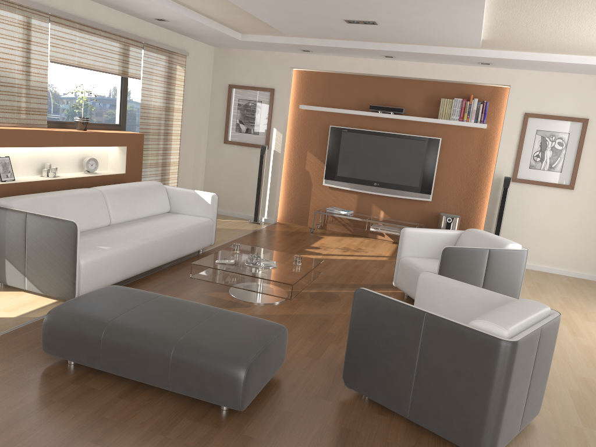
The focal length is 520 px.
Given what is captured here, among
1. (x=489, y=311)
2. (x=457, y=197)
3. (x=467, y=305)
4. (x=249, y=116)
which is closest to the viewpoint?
(x=489, y=311)

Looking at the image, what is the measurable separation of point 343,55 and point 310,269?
3764mm

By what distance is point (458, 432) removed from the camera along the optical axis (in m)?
2.56

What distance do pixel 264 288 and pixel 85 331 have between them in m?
1.64

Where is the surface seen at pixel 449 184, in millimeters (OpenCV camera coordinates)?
(2121, -550, 7222)

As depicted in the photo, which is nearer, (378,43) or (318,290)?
(318,290)

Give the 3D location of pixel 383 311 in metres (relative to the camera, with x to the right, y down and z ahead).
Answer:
(0.47, 0.48, 2.82)

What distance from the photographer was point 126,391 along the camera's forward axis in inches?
111

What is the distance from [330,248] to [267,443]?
14.1ft

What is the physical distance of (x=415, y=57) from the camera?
6.50m

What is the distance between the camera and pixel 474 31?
181 inches

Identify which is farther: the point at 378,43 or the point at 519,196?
the point at 519,196

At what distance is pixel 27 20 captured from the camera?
4.53 m

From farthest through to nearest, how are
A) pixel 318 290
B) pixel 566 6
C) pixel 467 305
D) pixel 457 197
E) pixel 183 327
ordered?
pixel 457 197 → pixel 318 290 → pixel 566 6 → pixel 467 305 → pixel 183 327

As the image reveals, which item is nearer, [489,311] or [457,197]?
[489,311]

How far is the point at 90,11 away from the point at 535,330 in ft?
16.5

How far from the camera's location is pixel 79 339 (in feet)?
9.40

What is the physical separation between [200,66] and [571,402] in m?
6.26

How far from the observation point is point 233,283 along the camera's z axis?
4258 millimetres

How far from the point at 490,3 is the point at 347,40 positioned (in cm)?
259

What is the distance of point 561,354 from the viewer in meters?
4.03

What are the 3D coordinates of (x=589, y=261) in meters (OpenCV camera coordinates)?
(3.72, 0.49, 6.59)

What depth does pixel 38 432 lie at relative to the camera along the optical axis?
2388 mm
